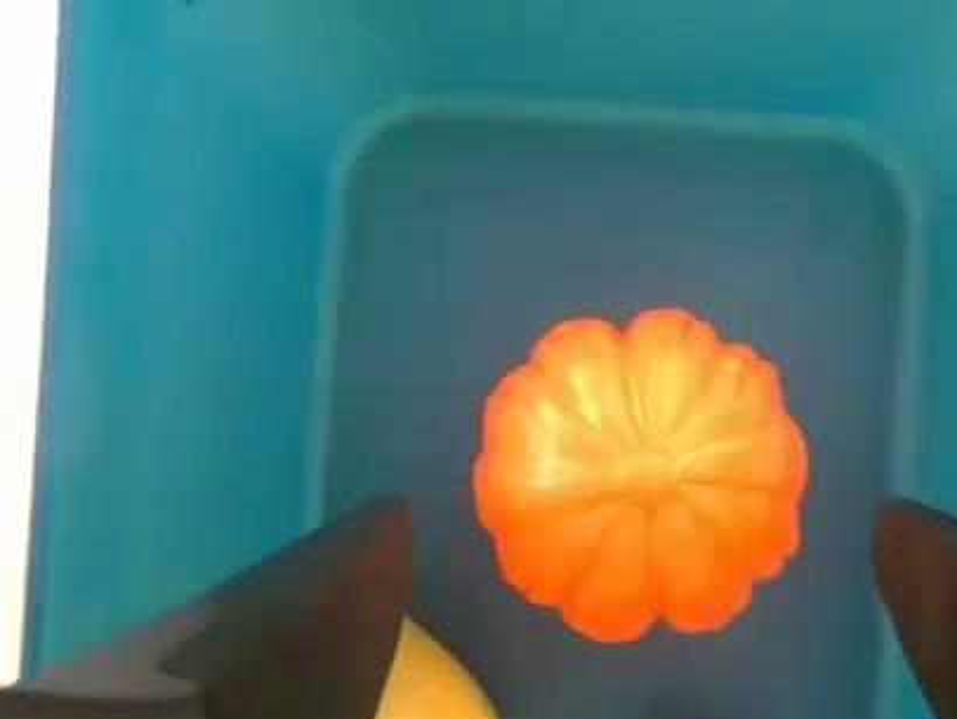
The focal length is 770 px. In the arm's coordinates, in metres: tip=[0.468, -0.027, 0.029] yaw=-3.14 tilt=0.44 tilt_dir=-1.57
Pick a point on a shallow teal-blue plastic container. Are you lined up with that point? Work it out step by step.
Shallow teal-blue plastic container: at (944, 189)
Going straight down, the gripper lands at: (631, 552)
Error right in the image ≈ 0.056 m
Error up in the image ≈ 0.061 m
Image right, in the arm's axes = (cos(yaw), sin(yaw)) = (cos(-3.14), sin(-3.14)) = (-1.000, -0.002)
Image up, in the arm's axes = (-sin(yaw), cos(yaw)) = (0.002, -1.000)
Move = error right × image right + error up × image up = 0.056 × (-1.000, -0.002) + 0.061 × (0.002, -1.000) = (-0.056, -0.061) m
Target = tip + move = (0.468, -0.027) + (-0.056, -0.061) = (0.412, -0.088) m
Distance to move = √((-0.056)² + (-0.061)²) = 0.083 m
Lined up (within 0.02 m)? 0.083 ≥ 0.02, so no
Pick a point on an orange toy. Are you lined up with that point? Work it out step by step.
Orange toy: at (644, 467)
Going straight down, the gripper lands at: (631, 552)
Error right in the image ≈ 0.001 m
Error up in the image ≈ 0.012 m
Image right, in the arm's axes = (cos(yaw), sin(yaw)) = (cos(-3.14), sin(-3.14)) = (-1.000, -0.002)
Image up, in the arm's axes = (-sin(yaw), cos(yaw)) = (0.002, -1.000)
Move = error right × image right + error up × image up = 0.001 × (-1.000, -0.002) + 0.012 × (0.002, -1.000) = (-0.001, -0.012) m
Target = tip + move = (0.468, -0.027) + (-0.001, -0.012) = (0.467, -0.039) m
Distance to move = √((-0.001)² + (-0.012)²) = 0.012 m
Lined up (within 0.02 m)? 0.012 < 0.02, so yes
